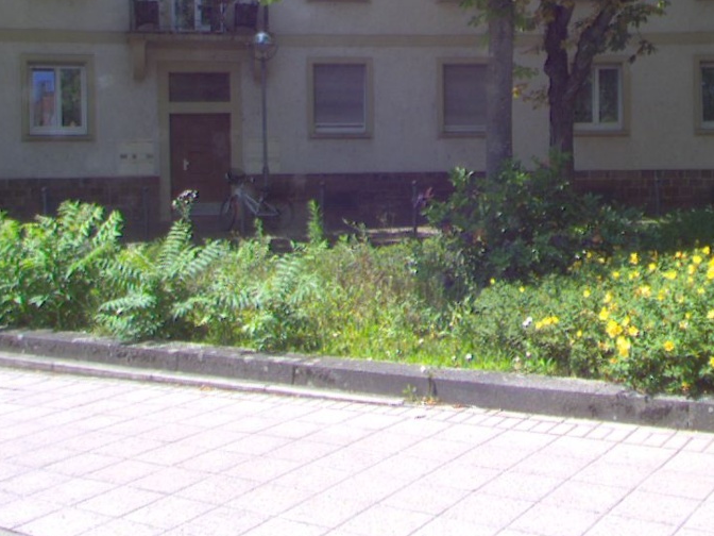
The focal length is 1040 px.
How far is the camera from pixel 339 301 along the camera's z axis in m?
8.68

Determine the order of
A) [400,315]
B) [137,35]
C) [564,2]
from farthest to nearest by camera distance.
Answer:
[137,35]
[564,2]
[400,315]

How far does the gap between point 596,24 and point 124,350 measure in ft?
48.0

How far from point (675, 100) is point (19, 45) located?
14.7 meters

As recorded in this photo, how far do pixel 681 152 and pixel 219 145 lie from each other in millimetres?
10693

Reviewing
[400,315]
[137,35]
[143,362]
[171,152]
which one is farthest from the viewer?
[171,152]

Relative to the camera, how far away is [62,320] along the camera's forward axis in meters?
8.61

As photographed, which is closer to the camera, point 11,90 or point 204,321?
point 204,321

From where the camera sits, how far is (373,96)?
78.3 feet

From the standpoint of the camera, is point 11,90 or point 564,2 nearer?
point 564,2

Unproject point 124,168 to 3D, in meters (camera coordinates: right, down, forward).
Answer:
(-5.09, -2.12, 23.11)

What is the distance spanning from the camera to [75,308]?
857 cm

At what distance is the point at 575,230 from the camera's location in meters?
7.77

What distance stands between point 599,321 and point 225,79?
62.0 ft

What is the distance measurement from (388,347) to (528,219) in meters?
1.45

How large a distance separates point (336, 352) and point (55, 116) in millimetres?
17486

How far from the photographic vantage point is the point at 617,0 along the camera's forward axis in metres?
19.3

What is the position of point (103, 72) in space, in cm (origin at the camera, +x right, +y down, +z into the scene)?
(-552, -411, 2281)

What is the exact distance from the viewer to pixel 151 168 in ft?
76.3

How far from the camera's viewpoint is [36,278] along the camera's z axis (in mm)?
8896

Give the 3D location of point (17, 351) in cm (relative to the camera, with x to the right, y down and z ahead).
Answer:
(-257, 60, 812)

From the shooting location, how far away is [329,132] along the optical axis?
2399cm

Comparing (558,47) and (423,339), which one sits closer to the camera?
(423,339)
